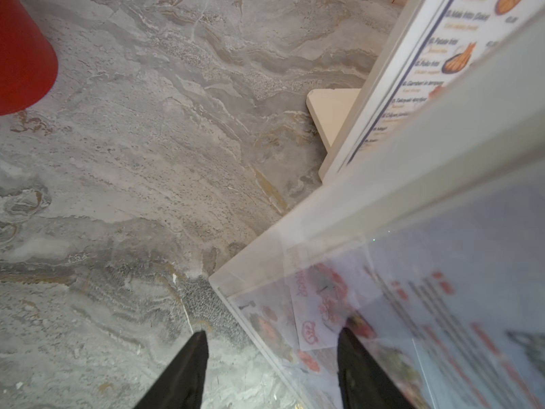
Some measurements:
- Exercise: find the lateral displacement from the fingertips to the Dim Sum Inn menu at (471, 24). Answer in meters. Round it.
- My estimate is 0.11 m right.
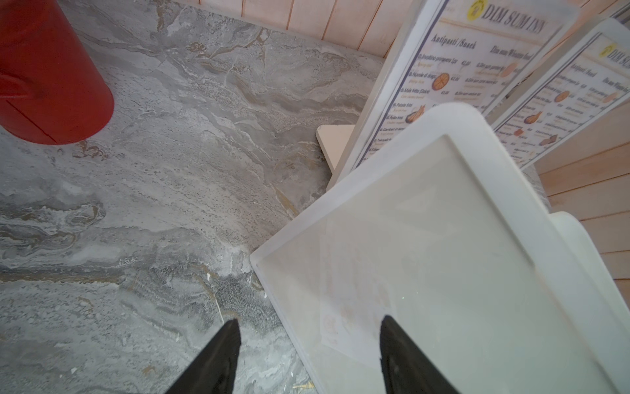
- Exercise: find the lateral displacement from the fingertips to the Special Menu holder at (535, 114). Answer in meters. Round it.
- My estimate is 0.30 m right.
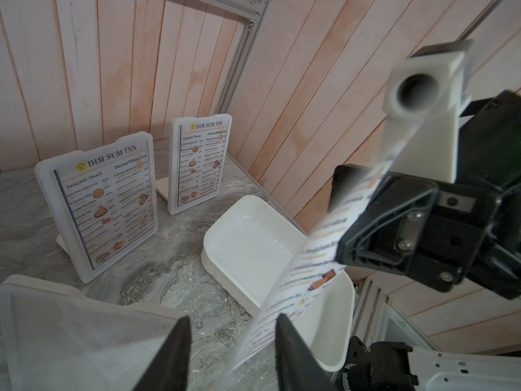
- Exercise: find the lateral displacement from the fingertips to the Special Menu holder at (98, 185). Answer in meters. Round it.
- My estimate is 0.20 m left.
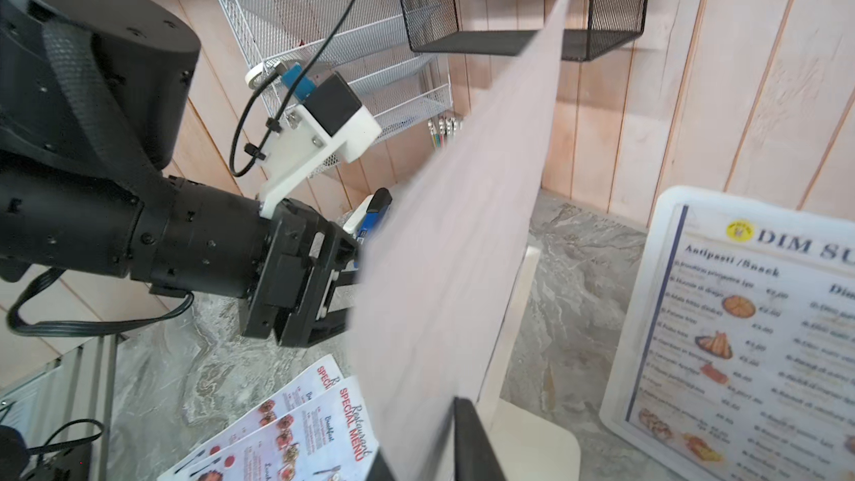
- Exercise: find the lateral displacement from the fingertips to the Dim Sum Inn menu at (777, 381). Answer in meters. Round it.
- My estimate is 0.23 m right.
